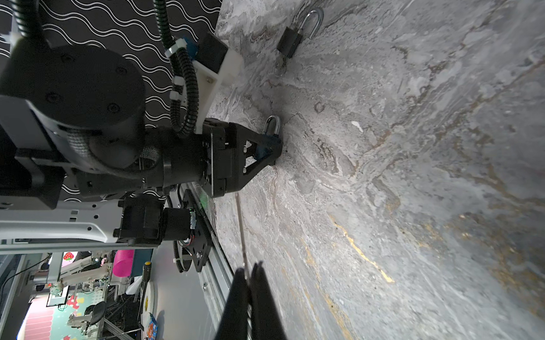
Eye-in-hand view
I want to know how far the spot at pixel (252, 119) is from the camera.
=> 33.7 centimetres.
How far is the spot at pixel (431, 250) from me, looking through this camera?
=> 14.8 centimetres.
closer one? the spot at pixel (489, 133) / the spot at pixel (161, 136)
=> The spot at pixel (489, 133).
depth from camera for the spot at pixel (399, 76)
=> 17.3 centimetres.
Find the depth of the spot at pixel (164, 323).
=> 53.6 centimetres.
I want to know how far the spot at pixel (296, 142) is from the camera.
=> 25.4 centimetres.
